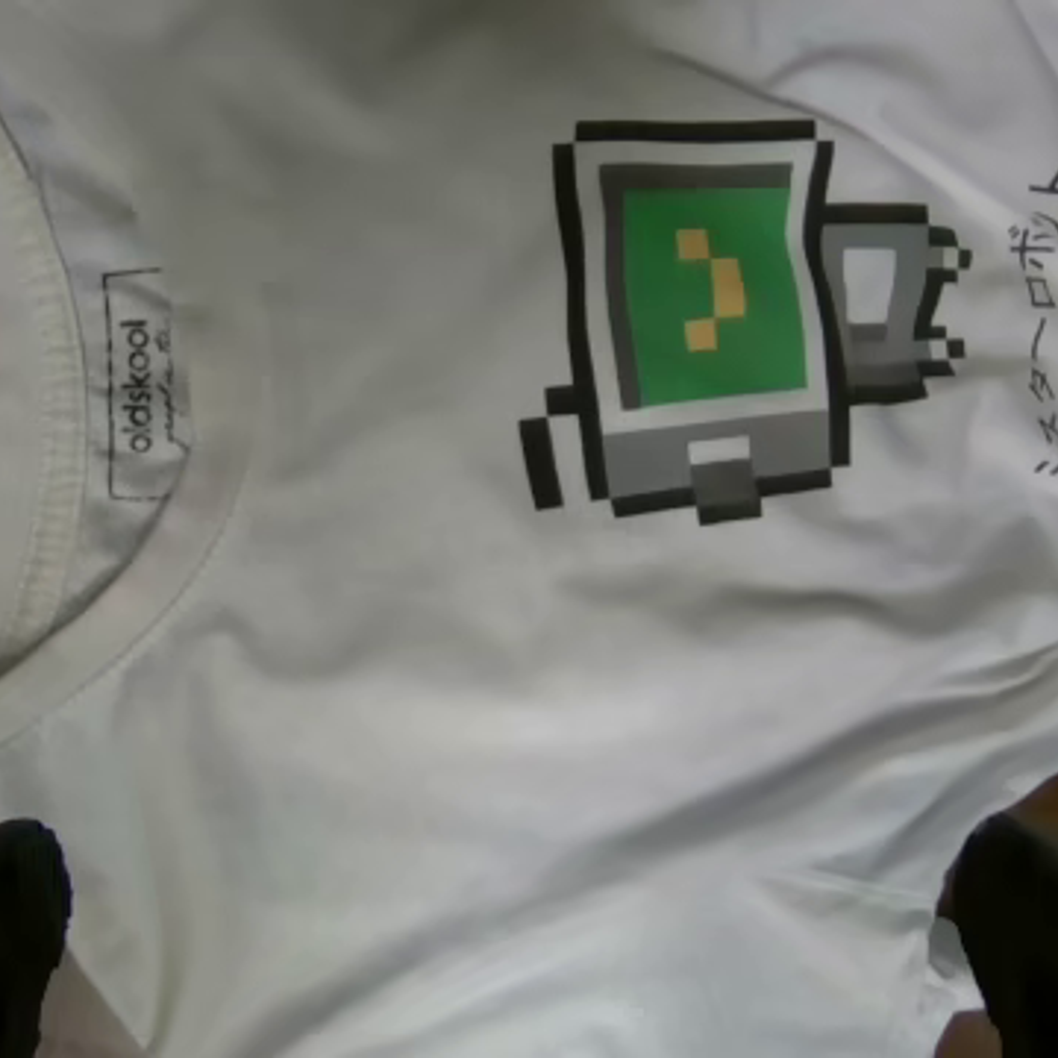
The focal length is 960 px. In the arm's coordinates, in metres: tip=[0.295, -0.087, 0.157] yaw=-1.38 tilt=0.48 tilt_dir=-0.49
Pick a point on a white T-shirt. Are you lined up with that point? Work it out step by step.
White T-shirt: pixel (700, 401)
Where the gripper would land: (315, 600)
Error right in the image ≈ 0.109 m
Error up in the image ≈ 0.055 m
Image right, in the arm's axes = (cos(yaw), sin(yaw)) = (cos(-1.38), sin(-1.38)) = (0.190, -0.982)
Image up, in the arm's axes = (-sin(yaw), cos(yaw)) = (0.982, 0.190)
Move = error right · image right + error up · image up = 0.109 · (0.190, -0.982) + 0.055 · (0.982, 0.190) = (0.075, -0.097) m
Goal = tip + move = (0.295, -0.087) + (0.075, -0.097) = (0.370, -0.184) m
Distance to move = √(0.075² + (-0.097)²) = 0.123 m
Lined up (within 0.02 m)? 0.123 ≥ 0.02, so no
